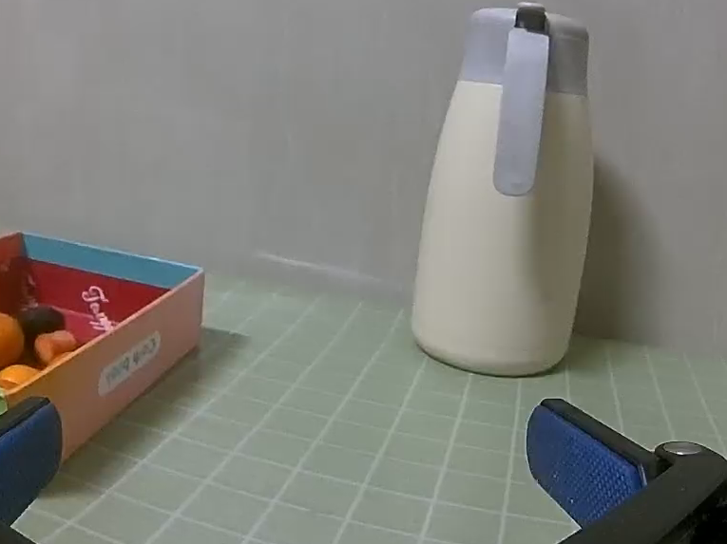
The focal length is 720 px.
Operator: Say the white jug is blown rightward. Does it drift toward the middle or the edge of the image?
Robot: the edge
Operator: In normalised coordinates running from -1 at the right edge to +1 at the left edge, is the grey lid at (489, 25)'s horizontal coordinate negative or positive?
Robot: negative
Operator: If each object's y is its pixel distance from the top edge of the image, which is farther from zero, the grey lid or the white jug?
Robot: the white jug
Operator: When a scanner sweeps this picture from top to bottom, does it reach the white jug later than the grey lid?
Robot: yes
